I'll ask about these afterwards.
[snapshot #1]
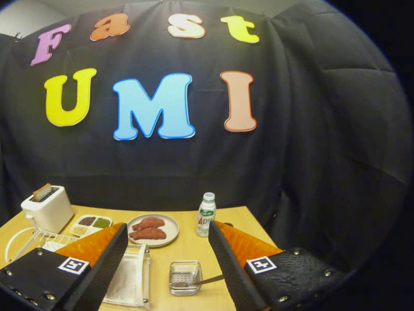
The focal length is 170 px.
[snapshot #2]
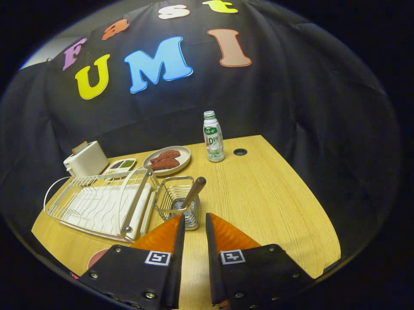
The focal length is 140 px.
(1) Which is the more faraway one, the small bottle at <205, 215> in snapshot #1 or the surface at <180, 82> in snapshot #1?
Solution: The surface at <180, 82> in snapshot #1, I'd say.
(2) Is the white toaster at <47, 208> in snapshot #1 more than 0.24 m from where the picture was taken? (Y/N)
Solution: Y
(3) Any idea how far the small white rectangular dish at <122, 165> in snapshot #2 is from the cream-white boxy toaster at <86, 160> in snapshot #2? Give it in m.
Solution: They're about 0.182 m apart.
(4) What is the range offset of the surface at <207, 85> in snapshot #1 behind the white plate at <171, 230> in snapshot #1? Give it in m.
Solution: 0.094 m more distance.
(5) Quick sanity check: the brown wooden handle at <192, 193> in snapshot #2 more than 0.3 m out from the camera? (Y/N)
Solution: N
